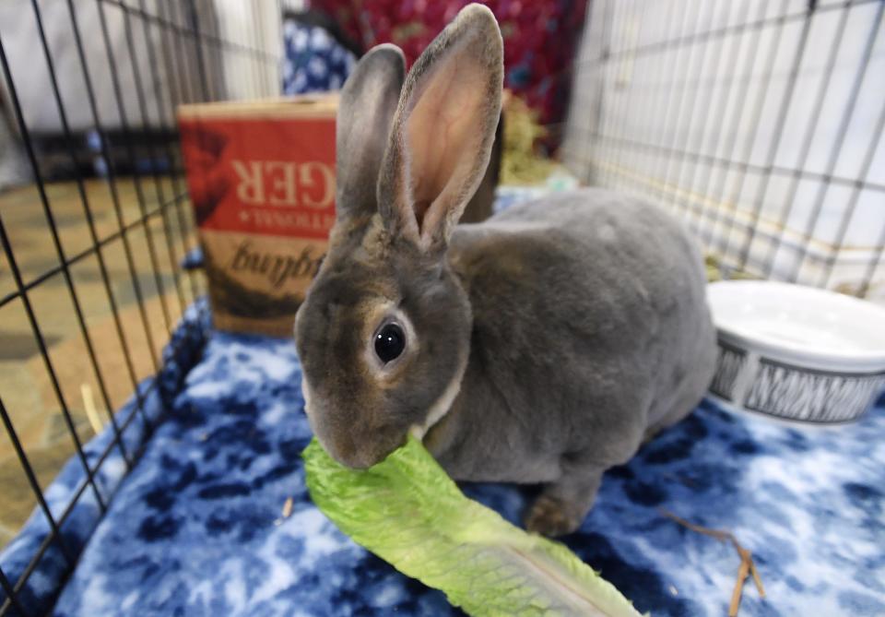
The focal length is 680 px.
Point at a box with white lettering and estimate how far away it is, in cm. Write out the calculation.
Pixel: (261, 204)
Endpoints: (259, 333), (263, 102)
Apparent size = √((263 − 259)² + (333 − 102)²) = 231 px
Real size ≈ 17.8 cm
Distance = focal length × real size / apparent size = 680 × 17.8 / 231 = 52.4 cm
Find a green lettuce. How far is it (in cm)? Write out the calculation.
Pixel: (455, 539)
Endpoints: (306, 465), (638, 614)
Apparent size = √((638 − 306)² + (614 − 465)²) = 364 px
Real size ≈ 16.2 cm
Distance = focal length × real size / apparent size = 680 × 16.2 / 364 = 30.3 cm
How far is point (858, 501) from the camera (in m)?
0.398
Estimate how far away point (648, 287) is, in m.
0.355
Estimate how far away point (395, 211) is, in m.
0.282
